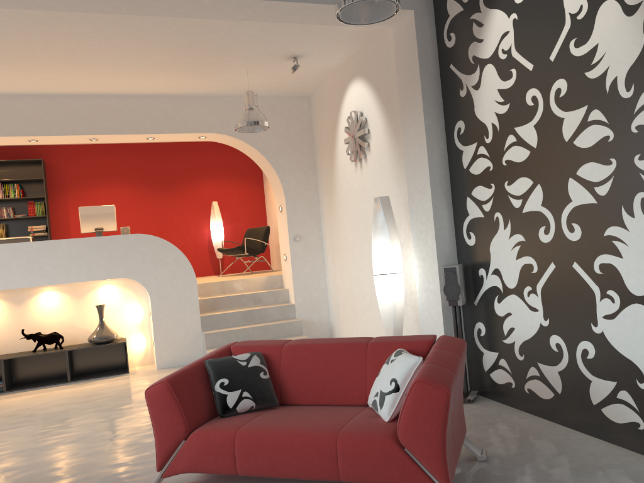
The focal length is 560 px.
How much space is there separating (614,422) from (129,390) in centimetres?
471

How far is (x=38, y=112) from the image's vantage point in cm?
672

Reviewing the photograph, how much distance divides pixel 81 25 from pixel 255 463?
4.04 m

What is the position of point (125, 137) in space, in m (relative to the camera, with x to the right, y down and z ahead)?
(-2.54, -1.35, 7.21)

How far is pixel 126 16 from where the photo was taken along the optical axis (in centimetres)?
481

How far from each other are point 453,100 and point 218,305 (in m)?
4.39

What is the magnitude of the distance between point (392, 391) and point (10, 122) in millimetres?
5863

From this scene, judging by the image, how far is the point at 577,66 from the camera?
343 centimetres

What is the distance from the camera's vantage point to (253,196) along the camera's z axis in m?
10.7

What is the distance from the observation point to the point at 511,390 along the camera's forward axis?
14.0 ft

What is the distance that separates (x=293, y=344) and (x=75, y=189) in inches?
287

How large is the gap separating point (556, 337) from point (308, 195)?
15.2 ft

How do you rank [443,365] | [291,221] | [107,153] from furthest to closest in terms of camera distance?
[107,153] > [291,221] > [443,365]

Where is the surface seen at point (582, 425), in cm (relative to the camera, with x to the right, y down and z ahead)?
(170, 120, 364)

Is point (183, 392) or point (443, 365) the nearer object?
point (443, 365)

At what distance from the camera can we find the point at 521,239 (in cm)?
403

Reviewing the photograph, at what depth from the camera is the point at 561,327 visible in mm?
3730

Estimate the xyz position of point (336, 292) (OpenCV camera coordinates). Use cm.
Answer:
(20, 70, 758)

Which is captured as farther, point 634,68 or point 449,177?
point 449,177

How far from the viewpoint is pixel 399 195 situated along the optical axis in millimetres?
5684

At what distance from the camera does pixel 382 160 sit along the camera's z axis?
5.97 meters

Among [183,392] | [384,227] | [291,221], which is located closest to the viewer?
[183,392]

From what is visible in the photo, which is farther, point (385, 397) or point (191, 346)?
point (191, 346)
